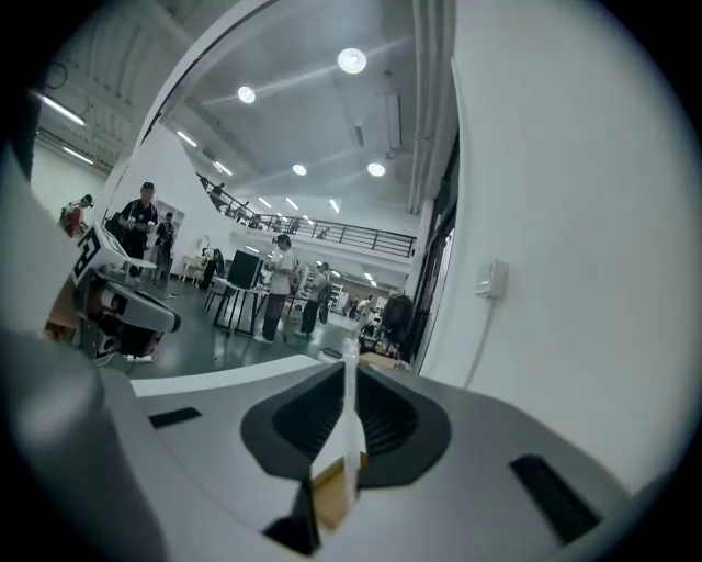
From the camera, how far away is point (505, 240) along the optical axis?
31.7 centimetres

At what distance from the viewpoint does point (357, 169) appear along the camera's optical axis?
5.394 meters

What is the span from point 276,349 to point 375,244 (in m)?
4.983

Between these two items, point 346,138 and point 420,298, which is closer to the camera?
point 420,298

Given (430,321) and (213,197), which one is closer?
(430,321)

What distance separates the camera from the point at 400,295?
3486mm

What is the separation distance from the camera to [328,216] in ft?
23.575

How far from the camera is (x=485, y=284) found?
33.2 cm

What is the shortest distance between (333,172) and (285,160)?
2.208 metres

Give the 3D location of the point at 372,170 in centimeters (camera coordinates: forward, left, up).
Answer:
(466.4, -62.9, 350.3)

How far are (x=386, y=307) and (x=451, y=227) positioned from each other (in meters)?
2.066

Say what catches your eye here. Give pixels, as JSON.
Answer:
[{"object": "tan dish", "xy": [333, 496]}]

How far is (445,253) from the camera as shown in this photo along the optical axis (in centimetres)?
223.7

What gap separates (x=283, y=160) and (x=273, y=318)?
6.829 m

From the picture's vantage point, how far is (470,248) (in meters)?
0.551

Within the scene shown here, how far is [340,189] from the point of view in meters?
6.691

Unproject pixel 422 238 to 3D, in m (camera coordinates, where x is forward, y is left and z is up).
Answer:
(4.557, -2.060, 1.242)

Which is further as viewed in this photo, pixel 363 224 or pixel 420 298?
pixel 363 224
